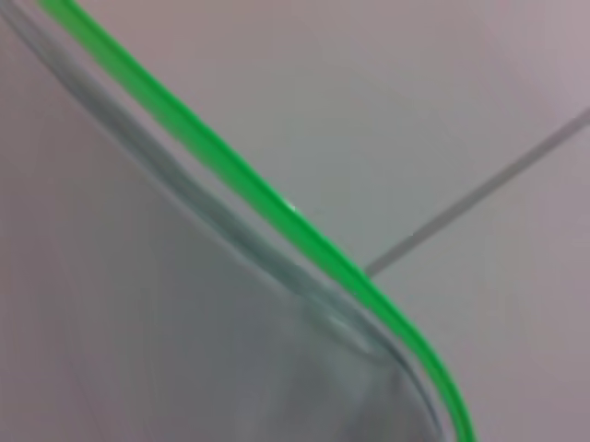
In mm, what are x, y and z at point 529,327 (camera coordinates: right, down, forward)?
(163, 75, 402)

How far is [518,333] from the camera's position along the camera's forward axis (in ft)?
1.32

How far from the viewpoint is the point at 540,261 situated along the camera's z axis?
1.326 ft

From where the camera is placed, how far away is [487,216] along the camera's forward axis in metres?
0.41

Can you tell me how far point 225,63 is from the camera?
0.39 metres

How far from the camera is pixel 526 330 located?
40.2cm

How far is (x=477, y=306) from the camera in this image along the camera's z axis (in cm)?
39.6

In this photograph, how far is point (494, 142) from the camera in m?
0.41

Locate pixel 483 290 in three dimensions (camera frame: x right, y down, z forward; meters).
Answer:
(0.128, 0.048, 0.395)

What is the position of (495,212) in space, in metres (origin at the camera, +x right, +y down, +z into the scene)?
(0.142, -0.007, 0.409)

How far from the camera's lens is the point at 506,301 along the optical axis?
0.40 metres

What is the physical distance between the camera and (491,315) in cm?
39.7
